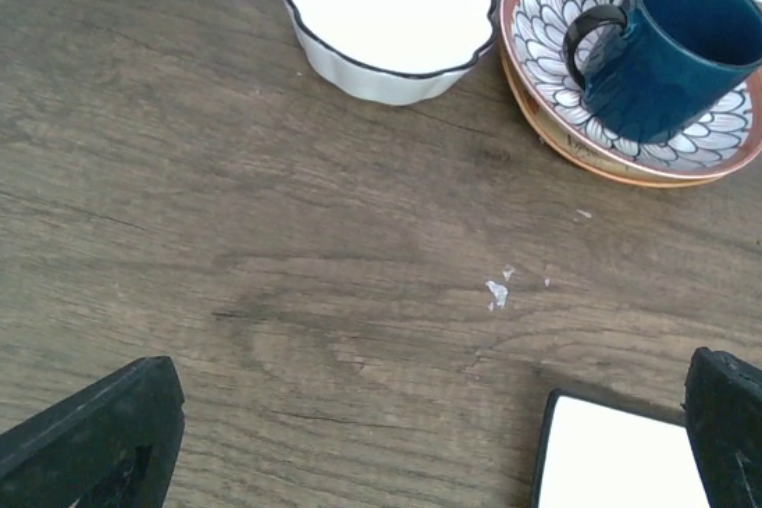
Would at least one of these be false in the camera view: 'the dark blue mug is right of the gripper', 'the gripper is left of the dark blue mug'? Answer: no
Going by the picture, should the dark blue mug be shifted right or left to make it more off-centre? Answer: right
